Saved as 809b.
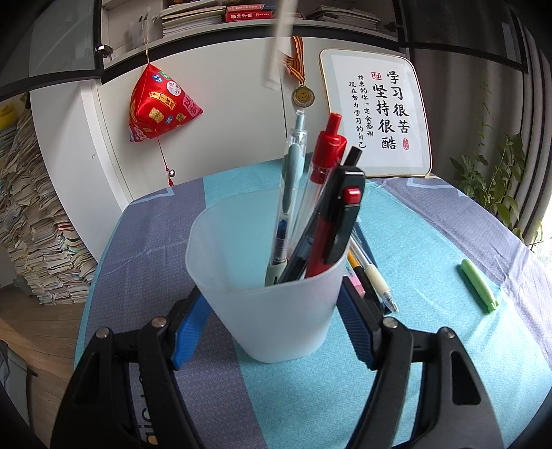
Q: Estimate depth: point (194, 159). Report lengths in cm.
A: Somewhere near 55.0cm.
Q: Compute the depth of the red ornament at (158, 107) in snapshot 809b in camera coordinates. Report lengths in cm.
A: 33.9cm.
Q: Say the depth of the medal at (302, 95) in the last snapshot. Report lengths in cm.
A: The medal at (302, 95) in the last snapshot sits about 51.9cm away.
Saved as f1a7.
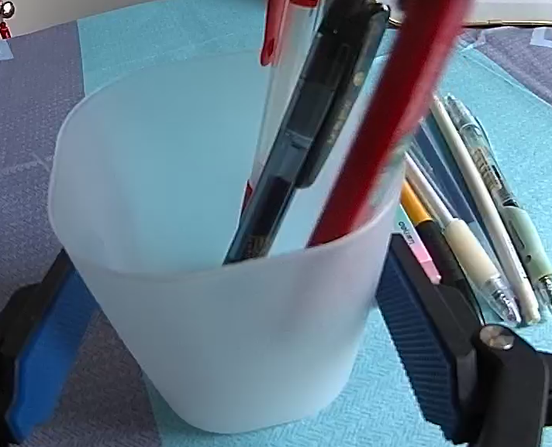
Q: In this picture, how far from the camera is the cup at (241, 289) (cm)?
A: 7.7cm or so.
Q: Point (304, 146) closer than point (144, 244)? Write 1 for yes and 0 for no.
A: 1
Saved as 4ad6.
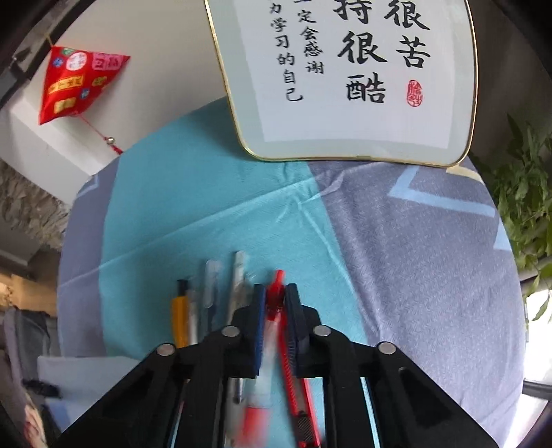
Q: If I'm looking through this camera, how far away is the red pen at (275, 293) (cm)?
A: About 12.4cm from the camera.
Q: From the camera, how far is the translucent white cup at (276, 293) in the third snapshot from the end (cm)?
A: Roughly 7.1cm.
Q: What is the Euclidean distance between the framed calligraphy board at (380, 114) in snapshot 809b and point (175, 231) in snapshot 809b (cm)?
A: Looks like 36.3cm.
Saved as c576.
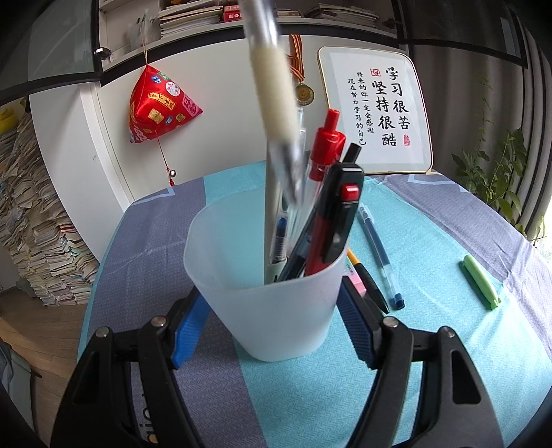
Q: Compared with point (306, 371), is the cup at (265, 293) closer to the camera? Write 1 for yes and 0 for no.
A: 1
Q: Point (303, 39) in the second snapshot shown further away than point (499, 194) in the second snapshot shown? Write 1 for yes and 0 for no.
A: 0
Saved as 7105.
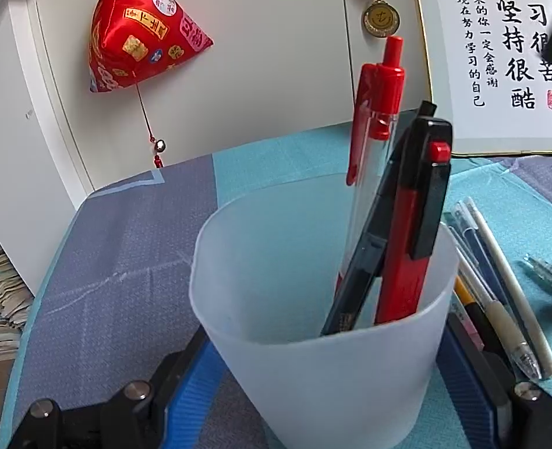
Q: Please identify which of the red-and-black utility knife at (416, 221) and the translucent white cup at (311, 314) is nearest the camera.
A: Should be the red-and-black utility knife.
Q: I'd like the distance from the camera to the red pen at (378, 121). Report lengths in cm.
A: Roughly 9.9cm from the viewpoint.
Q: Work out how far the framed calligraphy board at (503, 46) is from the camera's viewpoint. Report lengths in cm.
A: I'd say 26.6cm.
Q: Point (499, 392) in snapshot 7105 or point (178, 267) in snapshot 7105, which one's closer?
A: It's point (499, 392) in snapshot 7105.
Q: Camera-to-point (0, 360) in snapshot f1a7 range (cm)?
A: Roughly 7.2cm.
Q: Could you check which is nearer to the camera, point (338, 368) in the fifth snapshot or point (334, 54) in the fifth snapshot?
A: Point (338, 368) in the fifth snapshot is closest.
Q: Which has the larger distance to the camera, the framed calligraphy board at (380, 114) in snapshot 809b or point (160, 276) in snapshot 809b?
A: It's the framed calligraphy board at (380, 114) in snapshot 809b.
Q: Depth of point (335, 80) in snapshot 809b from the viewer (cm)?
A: Maybe 28.1cm.
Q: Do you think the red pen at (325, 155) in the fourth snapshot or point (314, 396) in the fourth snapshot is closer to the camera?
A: The red pen at (325, 155) in the fourth snapshot, I think.
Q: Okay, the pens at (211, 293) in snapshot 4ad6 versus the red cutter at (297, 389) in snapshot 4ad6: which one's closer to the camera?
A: The red cutter is closer.
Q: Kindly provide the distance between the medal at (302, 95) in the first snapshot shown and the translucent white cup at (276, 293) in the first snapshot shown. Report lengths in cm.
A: It comes to 60.0cm.
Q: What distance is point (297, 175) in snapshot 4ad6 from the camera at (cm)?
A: Maybe 15.8cm.
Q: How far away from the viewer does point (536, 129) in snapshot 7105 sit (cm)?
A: 27.5cm from the camera.
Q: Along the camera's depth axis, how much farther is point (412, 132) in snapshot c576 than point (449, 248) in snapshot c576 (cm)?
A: 11.3cm behind.
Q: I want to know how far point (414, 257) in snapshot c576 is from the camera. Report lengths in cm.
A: Its depth is about 17.6cm.
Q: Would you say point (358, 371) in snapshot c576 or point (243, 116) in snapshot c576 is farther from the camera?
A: Point (243, 116) in snapshot c576 lies farther out.
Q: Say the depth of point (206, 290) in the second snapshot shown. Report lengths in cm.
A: Close to 7.5cm.
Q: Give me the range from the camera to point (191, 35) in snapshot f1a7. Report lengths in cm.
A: Estimated at 32.0cm.
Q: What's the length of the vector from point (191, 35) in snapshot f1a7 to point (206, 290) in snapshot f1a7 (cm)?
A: Close to 28.9cm.
